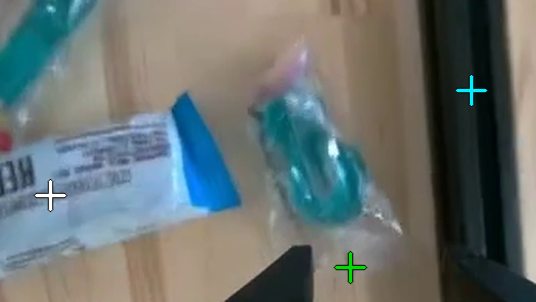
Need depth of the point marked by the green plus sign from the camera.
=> In this image, the depth of the point marked by the green plus sign is roughly 156 mm.
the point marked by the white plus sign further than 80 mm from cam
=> Yes
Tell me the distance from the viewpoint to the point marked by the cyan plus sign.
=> The distance between the lens and the point marked by the cyan plus sign is 149 mm.
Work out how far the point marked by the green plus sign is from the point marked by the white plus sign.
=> The 3D distance between the point marked by the green plus sign and the point marked by the white plus sign comes to 87 mm.
